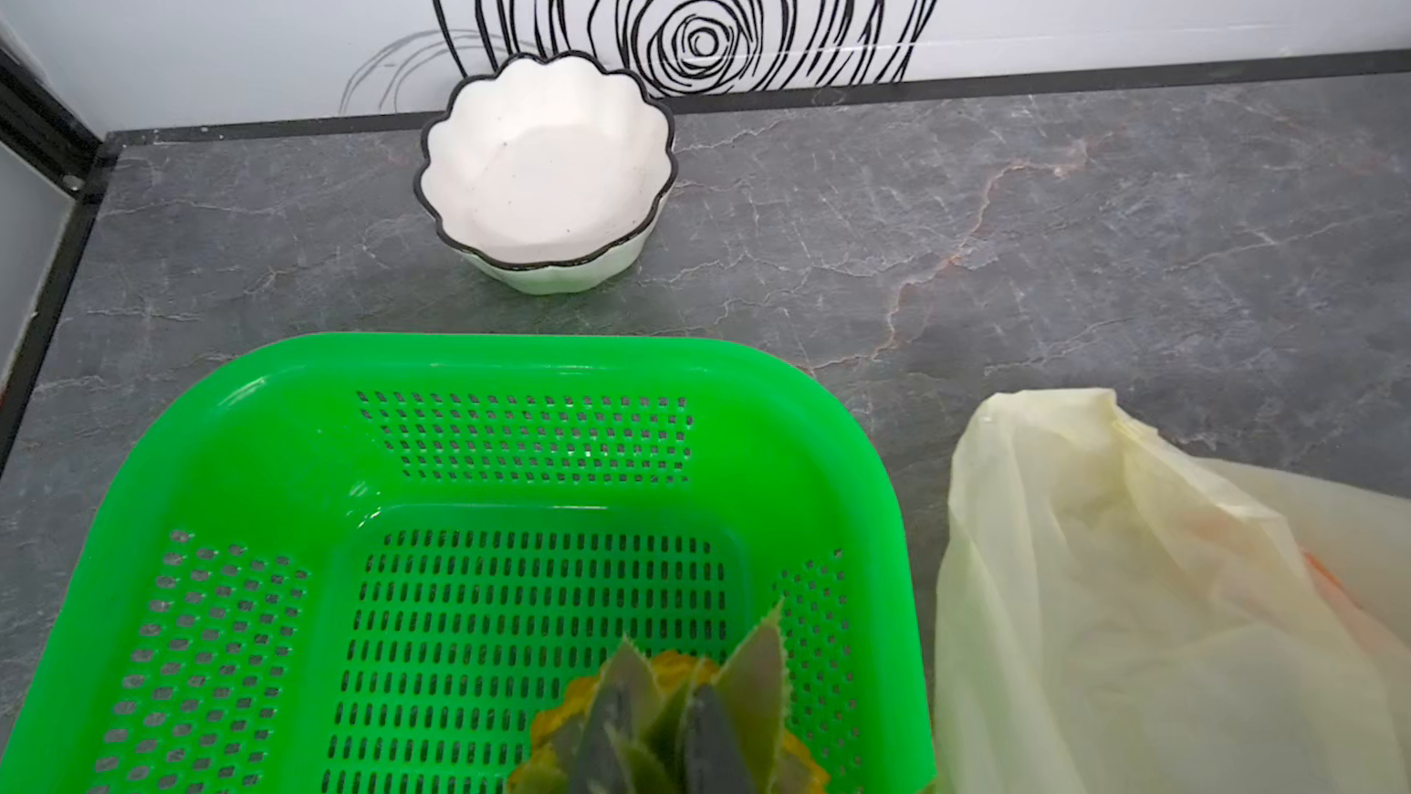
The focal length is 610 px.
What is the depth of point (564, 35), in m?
0.40
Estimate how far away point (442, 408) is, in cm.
24.0
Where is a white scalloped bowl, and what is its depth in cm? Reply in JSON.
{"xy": [545, 180], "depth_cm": 36.7}
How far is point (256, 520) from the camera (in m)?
0.24
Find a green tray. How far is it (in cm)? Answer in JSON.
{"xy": [399, 522], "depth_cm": 29.2}
